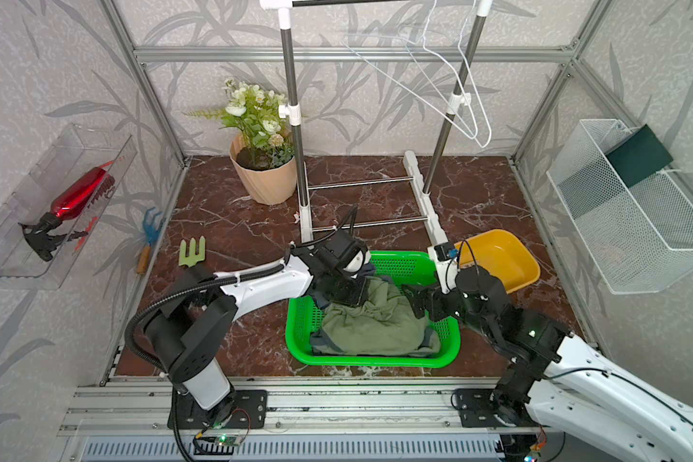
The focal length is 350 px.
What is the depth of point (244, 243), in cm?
102.7
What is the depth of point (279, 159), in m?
1.025
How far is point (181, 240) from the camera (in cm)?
102.5
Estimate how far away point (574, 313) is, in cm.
89.2
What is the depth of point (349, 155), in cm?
125.6
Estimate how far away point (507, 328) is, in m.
0.574
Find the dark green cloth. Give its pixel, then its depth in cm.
(629, 159), 74.8 cm
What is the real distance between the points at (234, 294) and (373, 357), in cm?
39.9
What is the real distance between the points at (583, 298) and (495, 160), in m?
0.491
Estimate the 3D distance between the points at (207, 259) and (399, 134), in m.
0.724
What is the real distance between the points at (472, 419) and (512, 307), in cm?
32.9
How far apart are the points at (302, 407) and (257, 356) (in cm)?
14.9
